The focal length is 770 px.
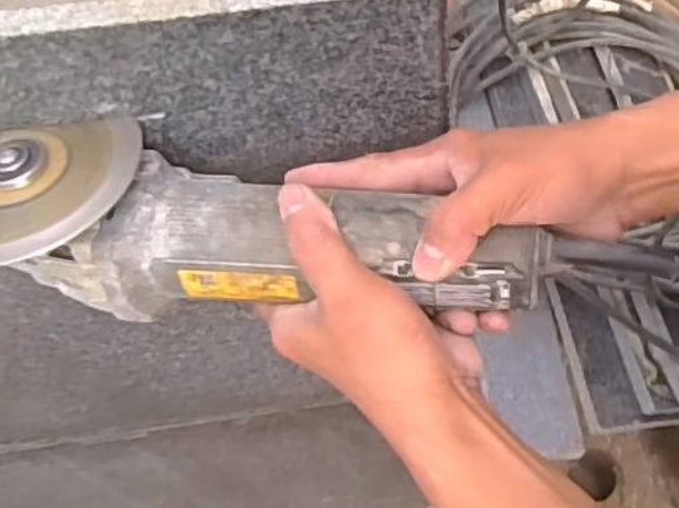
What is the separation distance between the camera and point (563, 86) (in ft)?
2.68

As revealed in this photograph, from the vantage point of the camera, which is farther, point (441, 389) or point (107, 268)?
point (107, 268)

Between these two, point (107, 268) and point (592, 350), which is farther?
point (592, 350)

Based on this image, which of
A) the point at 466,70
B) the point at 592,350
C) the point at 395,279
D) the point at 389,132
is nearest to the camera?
the point at 395,279

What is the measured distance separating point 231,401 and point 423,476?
43.6 centimetres

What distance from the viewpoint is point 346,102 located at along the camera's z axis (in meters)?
0.38

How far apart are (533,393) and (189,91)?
45.3cm

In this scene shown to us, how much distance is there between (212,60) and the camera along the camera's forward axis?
353 millimetres

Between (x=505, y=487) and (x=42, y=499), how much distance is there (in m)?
0.78

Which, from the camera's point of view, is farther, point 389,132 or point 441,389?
point 389,132

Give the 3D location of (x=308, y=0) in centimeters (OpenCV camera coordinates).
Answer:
(-1.2, -10.7, 32.6)

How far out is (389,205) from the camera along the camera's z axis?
0.35 meters

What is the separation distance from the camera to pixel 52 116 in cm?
38.1

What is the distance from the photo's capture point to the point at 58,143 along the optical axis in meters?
0.38

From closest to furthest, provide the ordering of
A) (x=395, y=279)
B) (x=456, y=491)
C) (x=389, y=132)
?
(x=456, y=491) → (x=395, y=279) → (x=389, y=132)

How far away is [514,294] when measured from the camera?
13.46 inches

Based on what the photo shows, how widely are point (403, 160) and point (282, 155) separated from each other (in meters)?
0.08

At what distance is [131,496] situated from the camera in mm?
960

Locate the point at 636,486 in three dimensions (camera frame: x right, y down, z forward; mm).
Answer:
(567, 446, 1417)

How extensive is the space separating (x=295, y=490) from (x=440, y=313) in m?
0.78

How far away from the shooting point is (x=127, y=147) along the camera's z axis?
0.38 metres

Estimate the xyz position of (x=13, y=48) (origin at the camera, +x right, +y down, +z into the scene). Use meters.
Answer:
(-0.134, -0.087, 0.342)

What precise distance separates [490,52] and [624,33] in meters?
0.17
